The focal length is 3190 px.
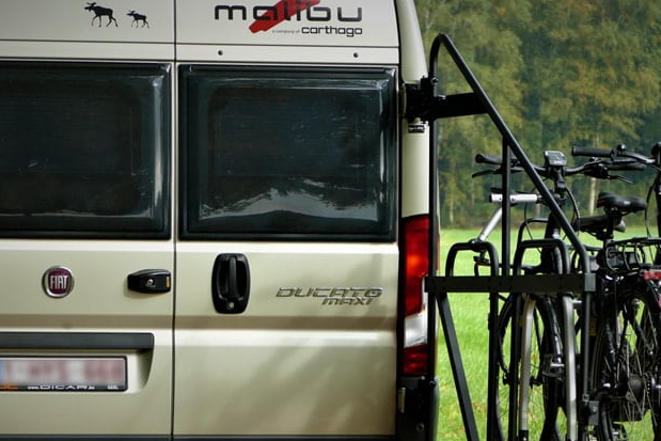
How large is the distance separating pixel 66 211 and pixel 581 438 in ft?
7.68

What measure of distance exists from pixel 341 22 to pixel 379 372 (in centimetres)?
147

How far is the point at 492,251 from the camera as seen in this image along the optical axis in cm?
1410

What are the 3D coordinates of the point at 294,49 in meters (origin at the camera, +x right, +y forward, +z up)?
(-0.15, 13.15, 0.70)

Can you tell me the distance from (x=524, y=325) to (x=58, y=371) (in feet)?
6.55

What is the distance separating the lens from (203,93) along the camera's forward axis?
13121 millimetres

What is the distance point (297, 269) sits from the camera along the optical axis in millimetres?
13129

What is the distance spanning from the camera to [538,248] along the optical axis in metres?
14.1

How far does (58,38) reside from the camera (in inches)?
512

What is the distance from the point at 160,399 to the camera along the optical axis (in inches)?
516

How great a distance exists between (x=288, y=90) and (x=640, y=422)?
1991 mm

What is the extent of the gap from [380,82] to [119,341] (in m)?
1.52

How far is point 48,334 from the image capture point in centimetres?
1292

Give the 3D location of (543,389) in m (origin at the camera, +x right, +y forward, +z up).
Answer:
(0.95, 14.19, -0.75)

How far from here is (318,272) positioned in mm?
13158

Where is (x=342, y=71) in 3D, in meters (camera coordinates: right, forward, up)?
(0.05, 13.16, 0.62)

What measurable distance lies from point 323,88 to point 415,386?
4.28 feet

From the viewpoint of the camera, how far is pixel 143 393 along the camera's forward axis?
13.1 meters
